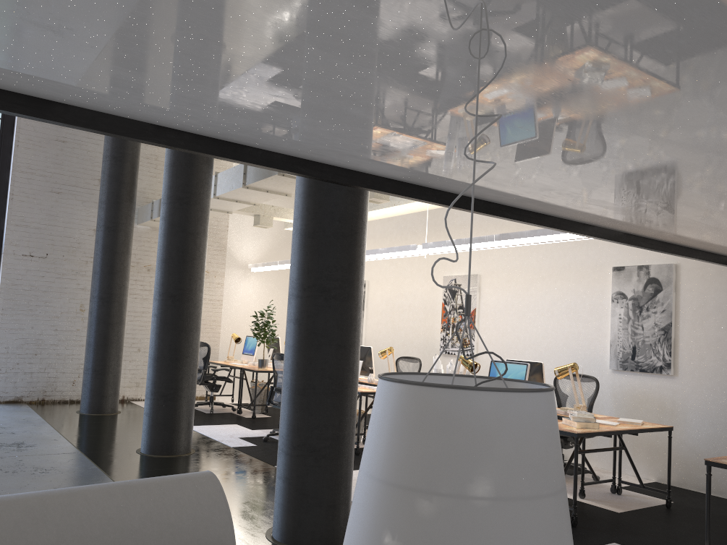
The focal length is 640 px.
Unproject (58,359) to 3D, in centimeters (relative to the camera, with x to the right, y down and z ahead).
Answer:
(-487, 139, 1021)

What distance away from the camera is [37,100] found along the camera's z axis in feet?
8.54

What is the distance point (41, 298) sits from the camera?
33.2 feet

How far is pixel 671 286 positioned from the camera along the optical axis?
6.85 meters

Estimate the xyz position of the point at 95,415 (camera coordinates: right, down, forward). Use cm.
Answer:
(-380, 204, 905)

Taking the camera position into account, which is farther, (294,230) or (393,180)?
(294,230)

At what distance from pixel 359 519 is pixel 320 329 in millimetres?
3138

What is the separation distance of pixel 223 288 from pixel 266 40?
10.2 metres

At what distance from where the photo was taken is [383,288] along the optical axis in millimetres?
11124

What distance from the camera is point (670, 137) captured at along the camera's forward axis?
8.70 feet

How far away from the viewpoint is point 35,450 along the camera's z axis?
6544mm

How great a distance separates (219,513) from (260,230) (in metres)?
10.0

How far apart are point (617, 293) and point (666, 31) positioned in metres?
6.03

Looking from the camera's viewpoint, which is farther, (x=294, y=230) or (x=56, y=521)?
(x=294, y=230)

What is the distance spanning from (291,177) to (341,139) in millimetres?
3897

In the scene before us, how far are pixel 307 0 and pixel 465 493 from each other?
132cm

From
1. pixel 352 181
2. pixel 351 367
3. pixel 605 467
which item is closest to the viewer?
pixel 352 181

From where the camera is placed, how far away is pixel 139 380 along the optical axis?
35.8 feet

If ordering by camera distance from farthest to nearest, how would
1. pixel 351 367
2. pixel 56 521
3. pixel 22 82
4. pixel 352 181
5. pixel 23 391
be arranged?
pixel 23 391 > pixel 351 367 > pixel 352 181 > pixel 22 82 > pixel 56 521

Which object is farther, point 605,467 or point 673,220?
point 605,467

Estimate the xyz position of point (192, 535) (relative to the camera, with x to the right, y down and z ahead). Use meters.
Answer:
(-0.66, 1.01, 2.44)

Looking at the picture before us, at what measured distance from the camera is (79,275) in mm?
10439

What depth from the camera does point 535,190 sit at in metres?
3.71
